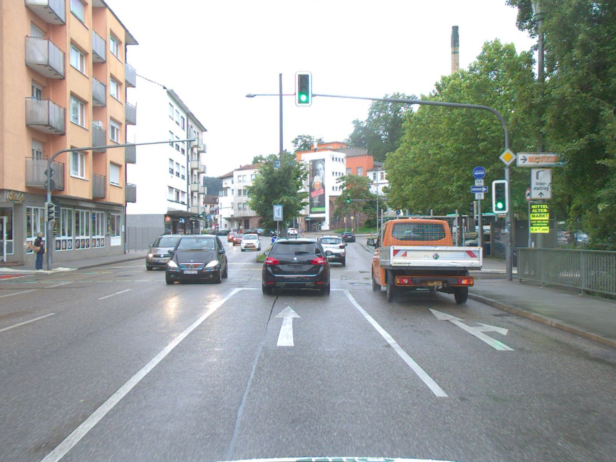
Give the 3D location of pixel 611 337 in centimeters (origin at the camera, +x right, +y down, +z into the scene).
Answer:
(428, 143, 873)

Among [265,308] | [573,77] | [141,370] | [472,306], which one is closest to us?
[141,370]

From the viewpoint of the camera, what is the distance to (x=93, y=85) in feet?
127

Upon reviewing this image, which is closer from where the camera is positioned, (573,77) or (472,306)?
(472,306)

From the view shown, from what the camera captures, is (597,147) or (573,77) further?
(597,147)

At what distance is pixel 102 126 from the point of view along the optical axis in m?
41.7

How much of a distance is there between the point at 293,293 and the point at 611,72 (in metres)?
10.0

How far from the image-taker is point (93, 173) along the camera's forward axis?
38.7m

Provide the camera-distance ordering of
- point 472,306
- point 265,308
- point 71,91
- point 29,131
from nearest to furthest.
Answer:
point 265,308 < point 472,306 < point 29,131 < point 71,91

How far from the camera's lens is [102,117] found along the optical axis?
137ft

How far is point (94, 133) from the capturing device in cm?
3878

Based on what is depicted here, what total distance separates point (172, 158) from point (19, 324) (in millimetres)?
60007

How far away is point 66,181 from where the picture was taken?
34.2 meters

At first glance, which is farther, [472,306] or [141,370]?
[472,306]

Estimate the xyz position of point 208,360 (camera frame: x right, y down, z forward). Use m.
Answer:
(-1.18, 1.47, 7.45)

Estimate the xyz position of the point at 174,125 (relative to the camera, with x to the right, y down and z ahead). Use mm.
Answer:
(-15104, -11344, 70288)

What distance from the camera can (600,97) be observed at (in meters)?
16.9

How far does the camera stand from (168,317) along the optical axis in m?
11.3

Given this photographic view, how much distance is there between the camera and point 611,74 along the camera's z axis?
642 inches

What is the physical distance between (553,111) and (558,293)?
5.19 meters

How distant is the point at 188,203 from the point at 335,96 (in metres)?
61.3

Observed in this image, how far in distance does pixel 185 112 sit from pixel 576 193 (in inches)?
2551

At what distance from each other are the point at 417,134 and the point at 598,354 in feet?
149
